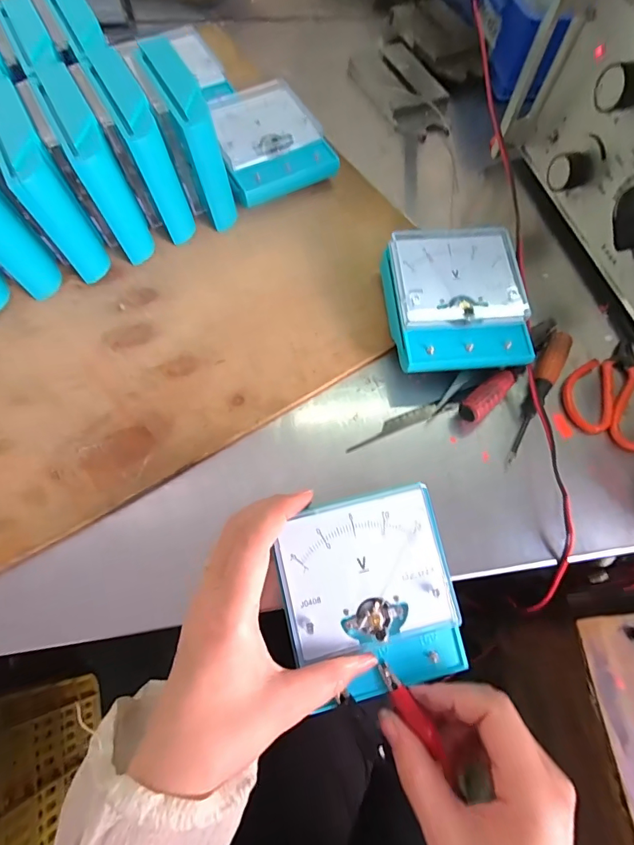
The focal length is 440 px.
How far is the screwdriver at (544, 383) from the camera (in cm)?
34.7
